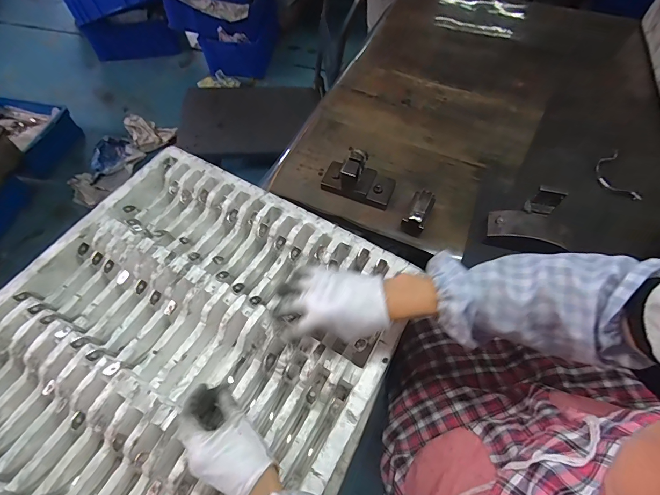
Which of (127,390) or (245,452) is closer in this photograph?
(245,452)

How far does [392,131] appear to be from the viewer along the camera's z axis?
767 mm

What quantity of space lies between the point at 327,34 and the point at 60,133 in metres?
1.284

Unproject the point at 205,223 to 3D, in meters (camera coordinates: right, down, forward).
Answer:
(-0.218, -0.042, 0.626)

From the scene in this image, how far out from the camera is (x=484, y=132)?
751 millimetres

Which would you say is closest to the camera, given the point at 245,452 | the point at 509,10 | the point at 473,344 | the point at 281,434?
the point at 245,452

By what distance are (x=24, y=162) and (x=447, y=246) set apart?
1748 millimetres

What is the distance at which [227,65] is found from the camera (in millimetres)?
1901

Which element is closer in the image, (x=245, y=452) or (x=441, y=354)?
(x=245, y=452)

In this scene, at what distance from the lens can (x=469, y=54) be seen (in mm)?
851

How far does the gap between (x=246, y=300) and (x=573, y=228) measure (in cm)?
54.6

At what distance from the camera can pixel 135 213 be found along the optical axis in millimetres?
646

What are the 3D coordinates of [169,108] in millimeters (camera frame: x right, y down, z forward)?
(-920, -800, 2042)

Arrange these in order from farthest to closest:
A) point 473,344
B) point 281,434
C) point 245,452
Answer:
1. point 281,434
2. point 473,344
3. point 245,452

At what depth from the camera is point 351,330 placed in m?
0.428

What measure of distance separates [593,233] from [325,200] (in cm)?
45.8

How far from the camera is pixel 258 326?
20.12 inches

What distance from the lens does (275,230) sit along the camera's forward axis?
59.5 cm

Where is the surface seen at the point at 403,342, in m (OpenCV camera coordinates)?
(0.128, 0.166, 0.625)

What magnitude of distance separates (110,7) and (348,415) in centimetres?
221.0

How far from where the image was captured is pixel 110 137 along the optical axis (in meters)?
1.658

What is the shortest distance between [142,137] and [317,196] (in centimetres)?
139.3

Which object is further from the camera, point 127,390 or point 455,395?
point 455,395
